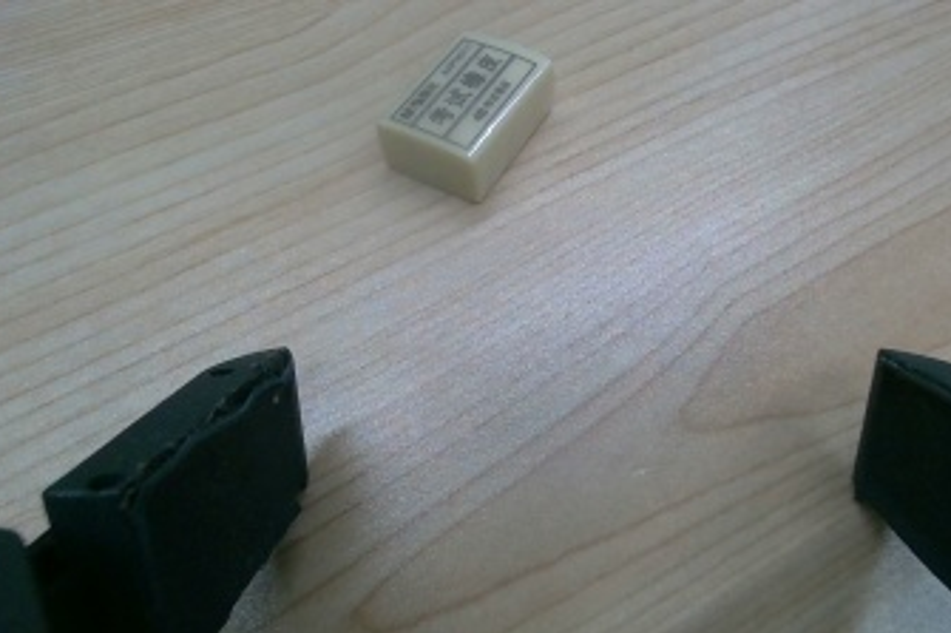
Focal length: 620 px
the small cream eraser depth from viewpoint (cm) ... 11.5
max dimension of the small cream eraser (cm) ... 3.5
width of the small cream eraser (cm) ... 2.3
